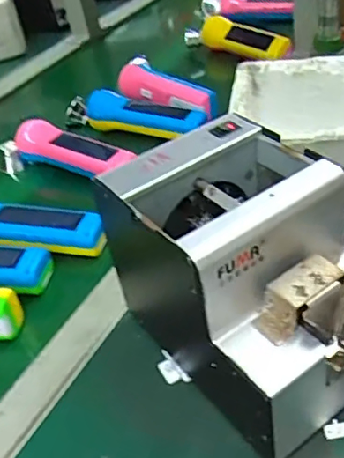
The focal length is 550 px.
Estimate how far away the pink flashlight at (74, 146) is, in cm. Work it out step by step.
Edge pixels: (18, 127), (121, 165)
Actual size ~ 13.3 cm
Apparent size = sqrt((121 - 18)**2 + (165 - 127)**2) = 110 px
Depth = focal length * actual size / apparent size = 550 * 13.3 / 110 = 66.5 cm
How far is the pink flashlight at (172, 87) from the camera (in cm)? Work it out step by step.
Edge pixels: (119, 74), (217, 101)
Actual size ~ 14.2 cm
Apparent size = sqrt((217 - 119)**2 + (101 - 74)**2) = 102 px
Depth = focal length * actual size / apparent size = 550 * 14.2 / 102 = 76.6 cm
